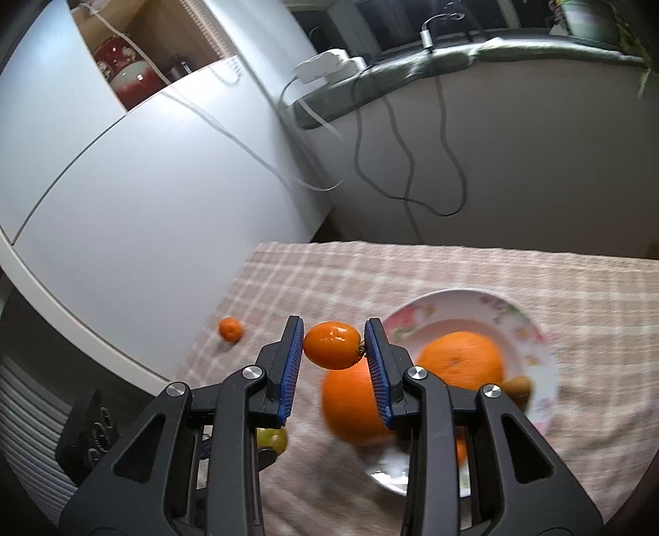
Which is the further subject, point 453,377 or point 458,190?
point 458,190

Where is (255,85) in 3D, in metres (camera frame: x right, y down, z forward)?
(-0.184, -0.427, 0.494)

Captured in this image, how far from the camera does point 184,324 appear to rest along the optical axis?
41.6cm

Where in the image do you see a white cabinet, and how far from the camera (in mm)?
(144, 198), 347 mm

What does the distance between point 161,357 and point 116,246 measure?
0.717 feet

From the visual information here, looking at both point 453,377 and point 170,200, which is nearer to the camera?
point 453,377

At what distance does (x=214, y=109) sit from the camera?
0.43 m

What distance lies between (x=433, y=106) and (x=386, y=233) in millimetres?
397

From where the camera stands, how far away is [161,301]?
0.38 metres

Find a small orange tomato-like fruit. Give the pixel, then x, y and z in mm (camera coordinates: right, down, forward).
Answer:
(333, 344), at (1, 41, 119)

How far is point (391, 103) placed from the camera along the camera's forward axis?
0.41m

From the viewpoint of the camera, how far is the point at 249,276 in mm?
456

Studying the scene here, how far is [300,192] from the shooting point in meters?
0.64

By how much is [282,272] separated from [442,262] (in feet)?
0.82

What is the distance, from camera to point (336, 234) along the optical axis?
81.5cm

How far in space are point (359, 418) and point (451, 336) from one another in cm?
8.7

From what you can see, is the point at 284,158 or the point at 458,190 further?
the point at 284,158

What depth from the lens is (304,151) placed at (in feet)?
2.06

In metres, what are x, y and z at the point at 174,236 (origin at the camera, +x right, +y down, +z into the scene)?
(-0.286, -0.043, 0.400)
